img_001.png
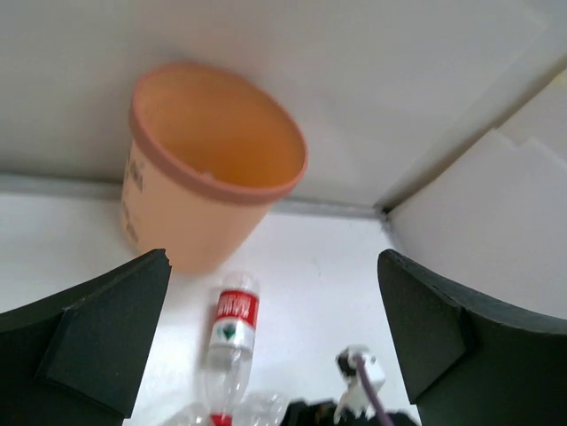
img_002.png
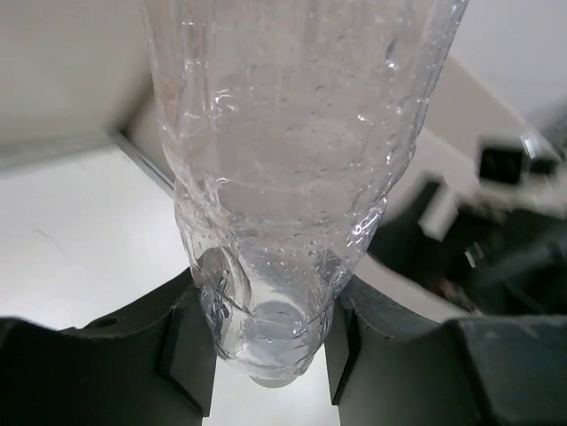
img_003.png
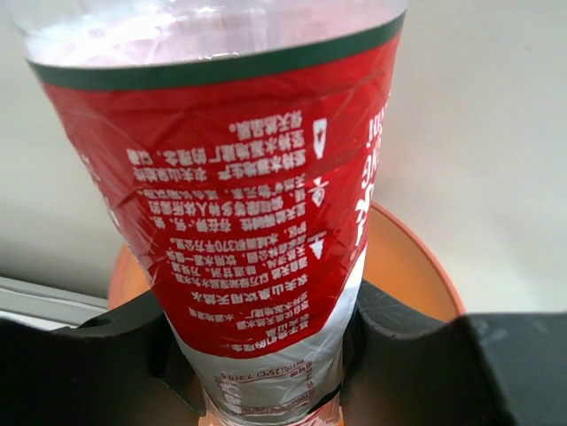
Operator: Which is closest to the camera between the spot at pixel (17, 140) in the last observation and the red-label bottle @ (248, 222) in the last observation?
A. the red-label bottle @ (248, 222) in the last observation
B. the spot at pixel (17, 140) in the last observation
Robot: A. the red-label bottle @ (248, 222) in the last observation
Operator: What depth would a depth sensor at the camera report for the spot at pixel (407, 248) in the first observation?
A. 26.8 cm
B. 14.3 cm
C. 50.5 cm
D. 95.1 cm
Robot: D. 95.1 cm
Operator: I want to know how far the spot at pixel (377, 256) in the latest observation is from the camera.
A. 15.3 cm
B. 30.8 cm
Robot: B. 30.8 cm
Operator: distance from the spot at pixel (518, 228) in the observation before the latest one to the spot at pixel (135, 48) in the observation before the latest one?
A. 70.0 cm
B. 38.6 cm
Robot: A. 70.0 cm
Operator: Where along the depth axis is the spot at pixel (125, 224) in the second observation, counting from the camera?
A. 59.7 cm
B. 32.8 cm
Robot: A. 59.7 cm
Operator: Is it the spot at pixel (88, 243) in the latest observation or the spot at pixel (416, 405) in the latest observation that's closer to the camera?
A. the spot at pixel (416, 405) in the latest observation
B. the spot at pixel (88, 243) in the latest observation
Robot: A. the spot at pixel (416, 405) in the latest observation
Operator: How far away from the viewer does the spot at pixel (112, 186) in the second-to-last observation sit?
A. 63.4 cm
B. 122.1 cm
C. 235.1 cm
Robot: A. 63.4 cm
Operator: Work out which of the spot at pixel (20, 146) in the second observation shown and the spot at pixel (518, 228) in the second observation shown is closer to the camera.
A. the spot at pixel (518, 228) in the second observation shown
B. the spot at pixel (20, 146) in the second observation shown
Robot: A. the spot at pixel (518, 228) in the second observation shown
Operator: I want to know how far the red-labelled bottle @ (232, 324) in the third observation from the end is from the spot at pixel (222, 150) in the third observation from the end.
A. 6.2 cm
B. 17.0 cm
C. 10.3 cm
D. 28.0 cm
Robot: D. 28.0 cm
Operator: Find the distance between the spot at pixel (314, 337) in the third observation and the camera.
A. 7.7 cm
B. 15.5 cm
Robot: A. 7.7 cm
